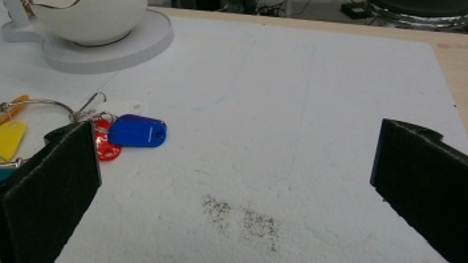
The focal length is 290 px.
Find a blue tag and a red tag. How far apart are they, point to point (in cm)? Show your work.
Blue tag: at (137, 130), depth ≈ 23.0 cm
Red tag: at (108, 149), depth ≈ 22.7 cm
Gap in the image plane ≈ 2.7 cm
Depth gap = 23.0 - 22.7 = 0.3 cm
Distance = √(gap in the image plane² + depth gap²) = √(2.7² + 0.3²) = 2.7 cm
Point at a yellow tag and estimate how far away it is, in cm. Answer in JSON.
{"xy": [5, 141], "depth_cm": 23.4}
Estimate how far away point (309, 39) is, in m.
0.355
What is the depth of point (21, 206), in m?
0.056
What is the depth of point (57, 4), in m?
0.357
